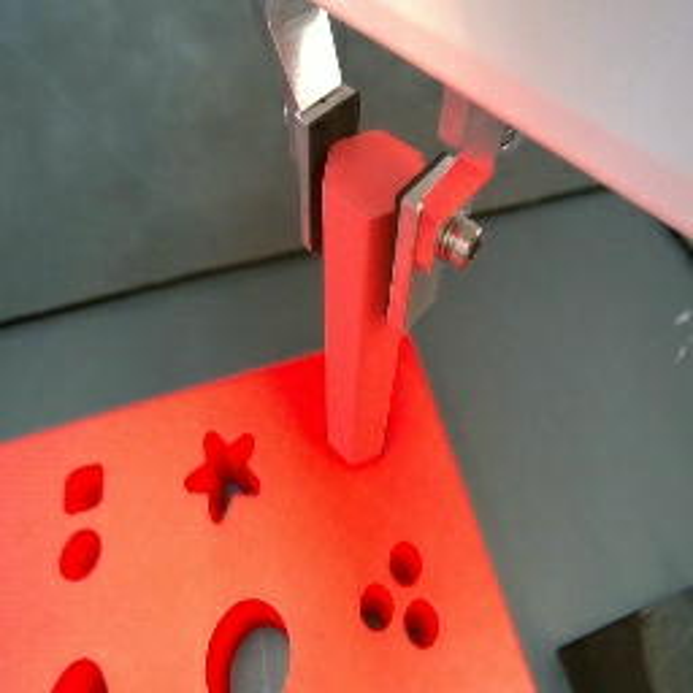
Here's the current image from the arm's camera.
The distance from the camera to the spot at pixel (x=607, y=385) is 11.7 in.
From the lens, the spot at pixel (x=656, y=396) is about 11.6 in away.
The z-distance from the camera to the spot at pixel (x=244, y=548) is 7.7 in.
